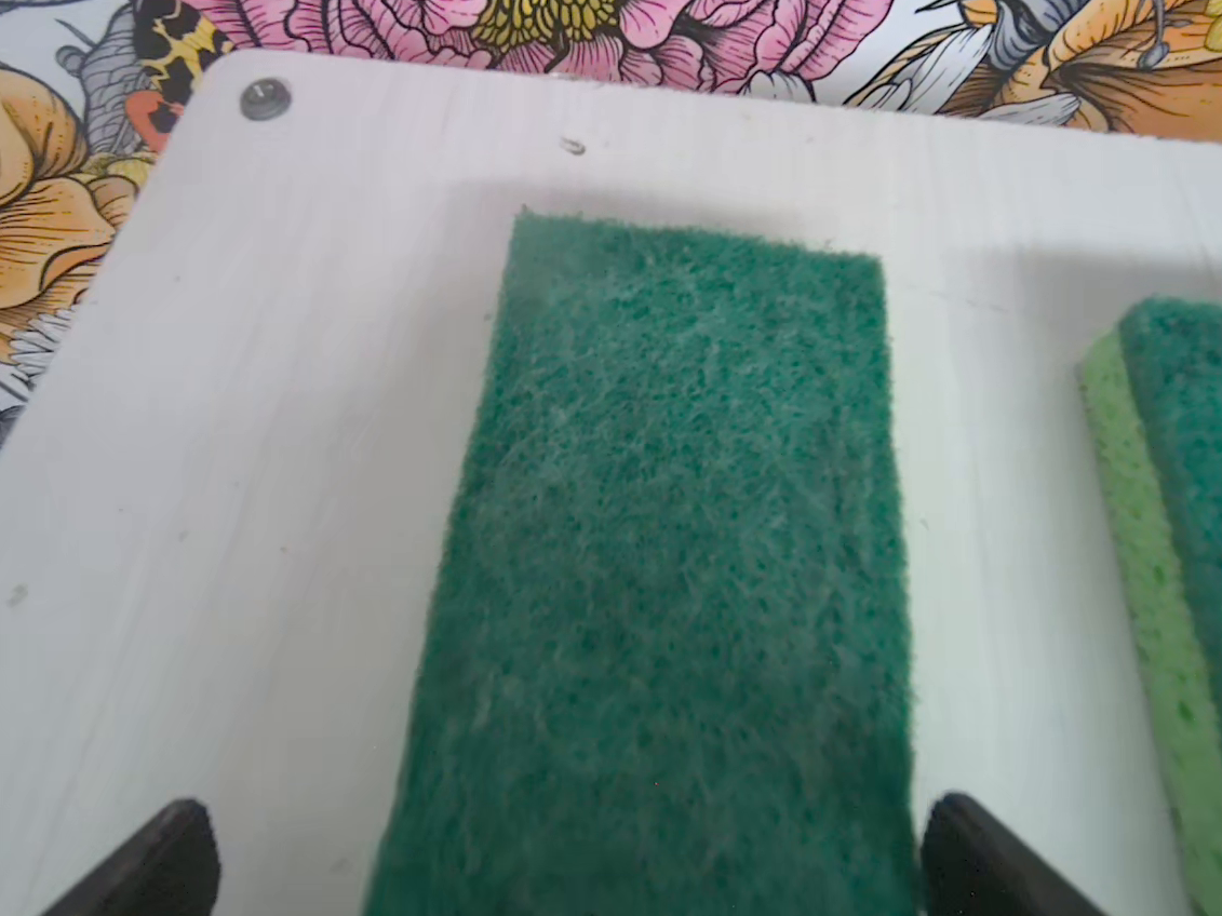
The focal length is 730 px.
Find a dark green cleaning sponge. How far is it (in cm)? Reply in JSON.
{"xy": [645, 869], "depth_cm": 9.0}
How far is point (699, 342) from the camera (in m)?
0.13
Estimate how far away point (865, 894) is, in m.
0.09
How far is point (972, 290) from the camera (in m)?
0.15
